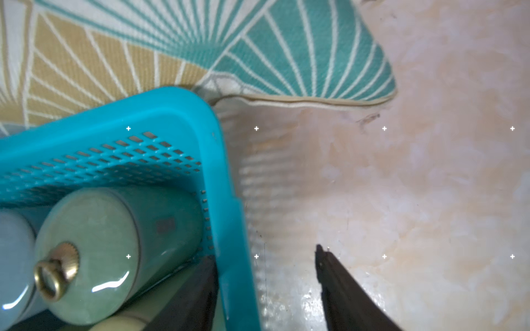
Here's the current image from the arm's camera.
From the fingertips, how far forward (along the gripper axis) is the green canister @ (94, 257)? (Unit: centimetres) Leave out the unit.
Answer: 1.3
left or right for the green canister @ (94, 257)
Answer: left
